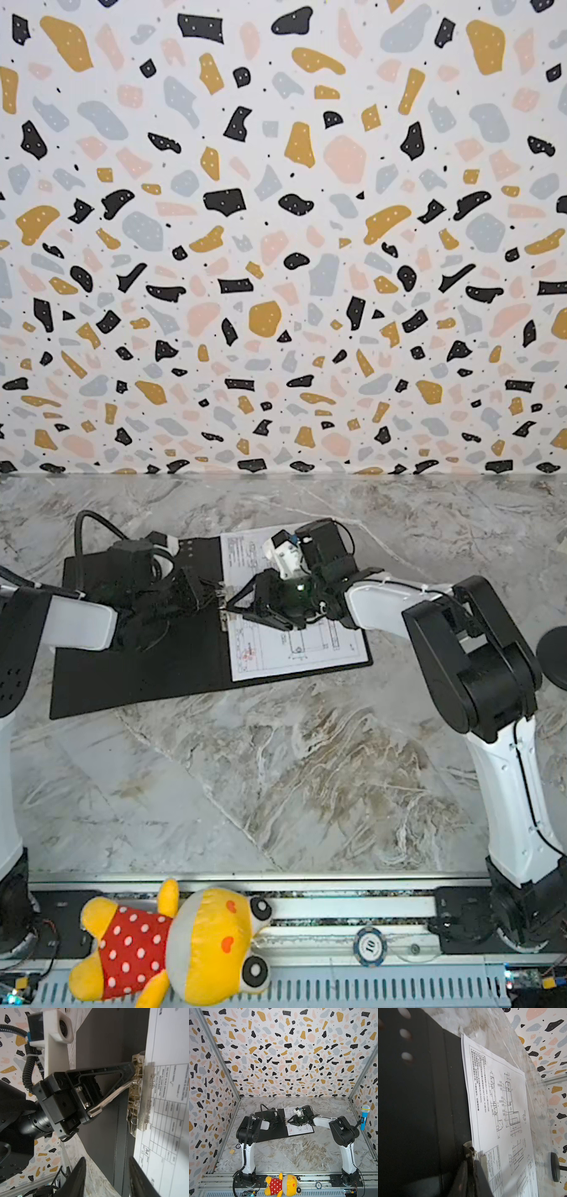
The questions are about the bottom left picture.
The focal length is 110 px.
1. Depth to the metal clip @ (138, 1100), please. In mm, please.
122 millimeters
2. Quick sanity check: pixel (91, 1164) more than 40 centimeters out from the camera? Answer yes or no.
no
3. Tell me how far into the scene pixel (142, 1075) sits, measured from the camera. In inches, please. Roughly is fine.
5 inches
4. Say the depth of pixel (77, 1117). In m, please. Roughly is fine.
0.14 meters
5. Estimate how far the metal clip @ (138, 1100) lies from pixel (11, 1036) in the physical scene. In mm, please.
567 millimeters
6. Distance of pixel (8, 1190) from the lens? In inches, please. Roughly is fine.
27 inches
